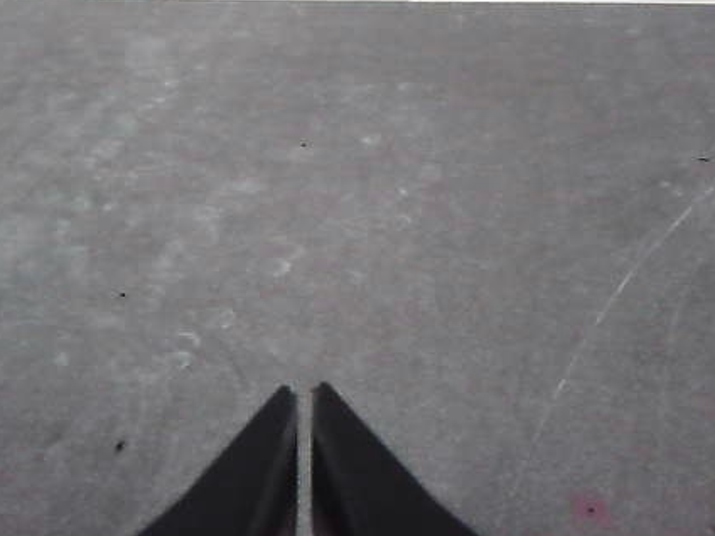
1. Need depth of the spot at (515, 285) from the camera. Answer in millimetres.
The camera is 348 millimetres from the spot at (515, 285).
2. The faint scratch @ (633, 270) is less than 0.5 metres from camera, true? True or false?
true
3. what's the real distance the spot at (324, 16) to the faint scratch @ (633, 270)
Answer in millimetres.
Roughly 408 millimetres in a straight line.
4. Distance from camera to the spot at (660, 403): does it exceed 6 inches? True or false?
true
